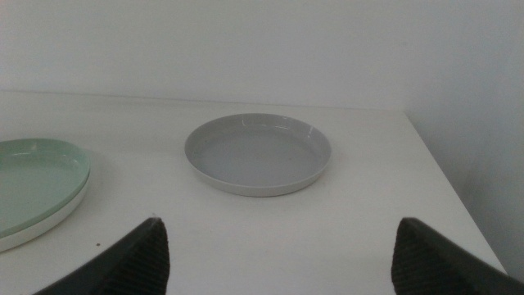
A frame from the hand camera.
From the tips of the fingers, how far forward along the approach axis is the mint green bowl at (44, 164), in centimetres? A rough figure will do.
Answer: I'd say 30 cm.
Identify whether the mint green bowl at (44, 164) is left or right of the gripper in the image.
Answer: My answer: left.
